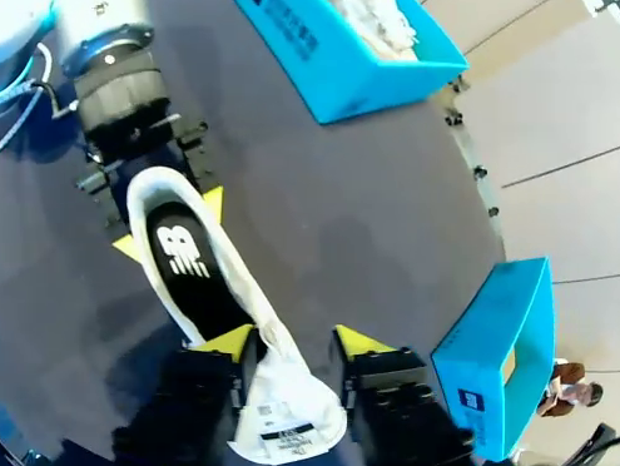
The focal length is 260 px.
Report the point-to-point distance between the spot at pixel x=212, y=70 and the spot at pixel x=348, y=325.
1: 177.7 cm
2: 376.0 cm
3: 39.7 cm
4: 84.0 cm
3

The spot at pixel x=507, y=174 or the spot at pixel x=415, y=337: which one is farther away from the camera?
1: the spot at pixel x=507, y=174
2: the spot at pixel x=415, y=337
1

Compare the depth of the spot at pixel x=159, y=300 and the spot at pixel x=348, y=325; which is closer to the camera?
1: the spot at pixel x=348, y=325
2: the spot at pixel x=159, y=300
2

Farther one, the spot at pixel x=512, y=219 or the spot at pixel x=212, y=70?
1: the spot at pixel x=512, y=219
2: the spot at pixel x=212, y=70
1

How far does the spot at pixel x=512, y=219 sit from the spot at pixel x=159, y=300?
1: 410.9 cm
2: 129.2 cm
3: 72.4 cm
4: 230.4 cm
4

